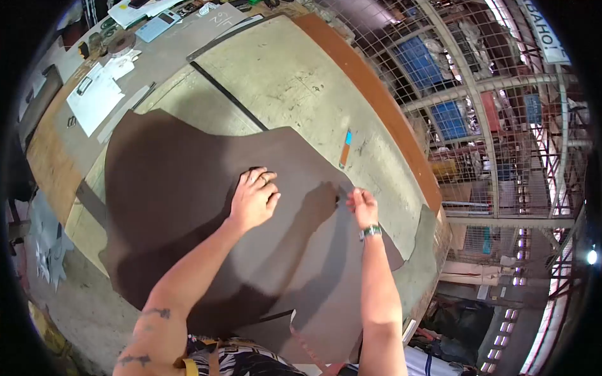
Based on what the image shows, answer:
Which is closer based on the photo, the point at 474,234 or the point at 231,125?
the point at 231,125

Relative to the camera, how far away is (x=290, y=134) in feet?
1.767

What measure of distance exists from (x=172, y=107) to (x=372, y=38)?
107.3 centimetres

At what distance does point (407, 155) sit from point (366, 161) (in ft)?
1.377

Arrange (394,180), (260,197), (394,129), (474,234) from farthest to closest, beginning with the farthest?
1. (474,234)
2. (394,129)
3. (394,180)
4. (260,197)

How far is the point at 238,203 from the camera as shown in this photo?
0.422m

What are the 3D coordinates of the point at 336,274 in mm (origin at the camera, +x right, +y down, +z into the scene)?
(120, 293, 608)

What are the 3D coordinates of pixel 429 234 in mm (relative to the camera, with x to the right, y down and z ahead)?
(839, 297, 1039)

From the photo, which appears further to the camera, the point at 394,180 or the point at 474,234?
the point at 474,234

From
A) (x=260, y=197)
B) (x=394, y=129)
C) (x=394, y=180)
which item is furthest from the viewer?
(x=394, y=129)

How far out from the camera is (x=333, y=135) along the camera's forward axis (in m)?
0.631

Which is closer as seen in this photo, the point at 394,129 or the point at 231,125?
the point at 231,125

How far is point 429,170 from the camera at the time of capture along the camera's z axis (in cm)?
107.8

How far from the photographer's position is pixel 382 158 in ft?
2.492

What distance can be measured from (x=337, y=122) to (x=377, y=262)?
47.4 centimetres

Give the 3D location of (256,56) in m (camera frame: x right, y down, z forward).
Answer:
(-0.137, -0.410, 0.494)

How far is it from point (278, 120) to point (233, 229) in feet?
1.038

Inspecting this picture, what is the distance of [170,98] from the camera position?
366mm

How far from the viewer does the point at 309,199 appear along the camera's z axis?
556mm

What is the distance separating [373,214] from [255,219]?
0.292 m

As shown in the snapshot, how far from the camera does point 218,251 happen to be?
14.59 inches

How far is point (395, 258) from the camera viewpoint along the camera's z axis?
0.795m

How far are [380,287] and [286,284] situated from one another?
27.5 cm
